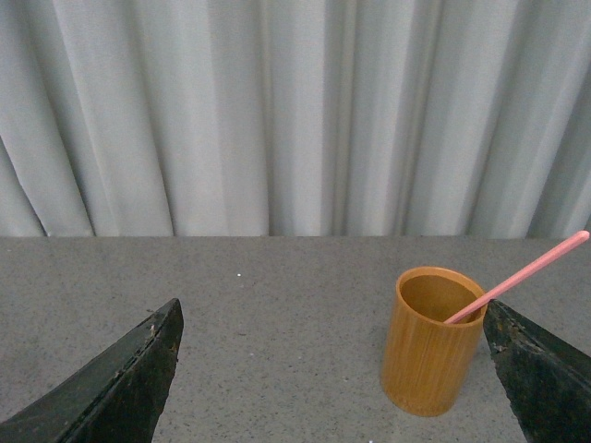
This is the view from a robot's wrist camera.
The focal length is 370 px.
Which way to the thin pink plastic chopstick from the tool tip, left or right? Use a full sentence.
To center on the thin pink plastic chopstick, the arm must translate right.
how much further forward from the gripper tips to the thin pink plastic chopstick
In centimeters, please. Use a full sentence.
The thin pink plastic chopstick lies ahead of the gripper tips, along the gripper axis, by 15.6 cm.
